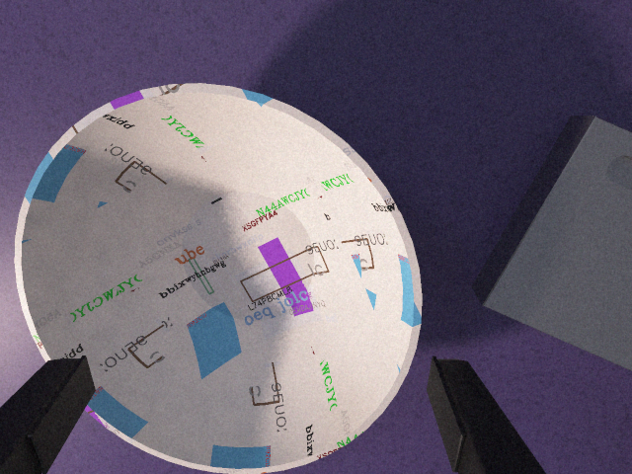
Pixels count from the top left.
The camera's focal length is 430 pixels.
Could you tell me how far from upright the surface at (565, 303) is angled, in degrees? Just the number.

90

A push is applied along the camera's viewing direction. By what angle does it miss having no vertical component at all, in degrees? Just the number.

72

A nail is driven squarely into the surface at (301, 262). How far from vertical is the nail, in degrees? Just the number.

0

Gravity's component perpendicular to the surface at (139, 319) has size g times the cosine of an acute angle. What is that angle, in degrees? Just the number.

47

